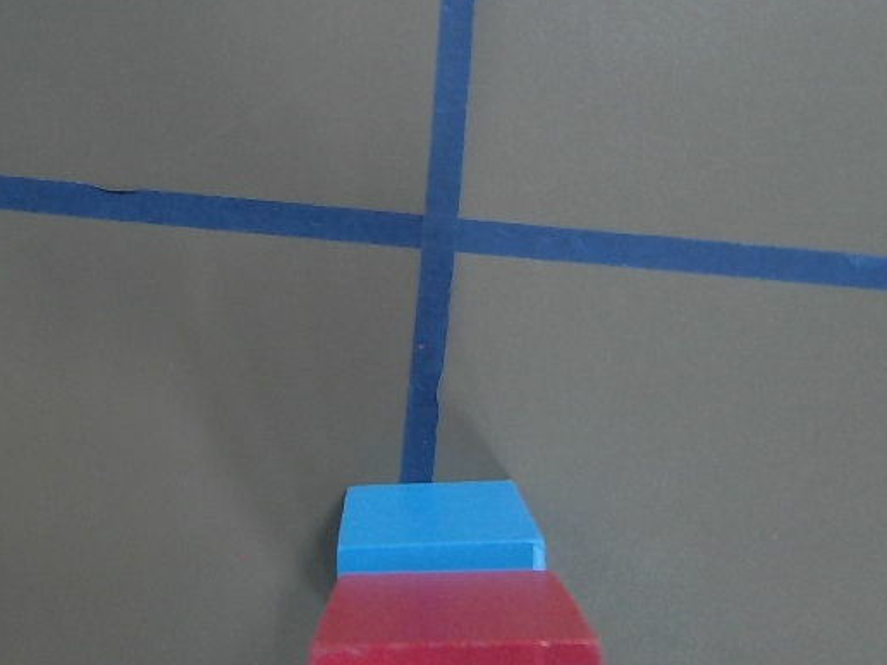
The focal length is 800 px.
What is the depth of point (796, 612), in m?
0.242
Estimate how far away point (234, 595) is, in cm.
24.2
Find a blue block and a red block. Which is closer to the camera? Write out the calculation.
Blue block: pixel (437, 531), depth ≈ 19.7 cm
Red block: pixel (456, 633), depth ≈ 14.7 cm
Depths: 14.7 < 19.7
Answer: red block
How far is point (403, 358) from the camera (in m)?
0.238
